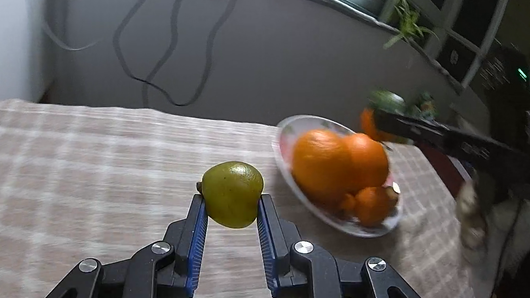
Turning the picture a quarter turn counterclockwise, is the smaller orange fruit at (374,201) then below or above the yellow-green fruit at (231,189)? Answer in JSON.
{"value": "above"}

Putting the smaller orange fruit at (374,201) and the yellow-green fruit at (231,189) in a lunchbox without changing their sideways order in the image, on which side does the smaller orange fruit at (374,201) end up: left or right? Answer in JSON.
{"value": "right"}

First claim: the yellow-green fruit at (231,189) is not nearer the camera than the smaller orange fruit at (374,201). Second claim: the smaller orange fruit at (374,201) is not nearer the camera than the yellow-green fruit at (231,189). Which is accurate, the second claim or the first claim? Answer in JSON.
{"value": "the second claim"}

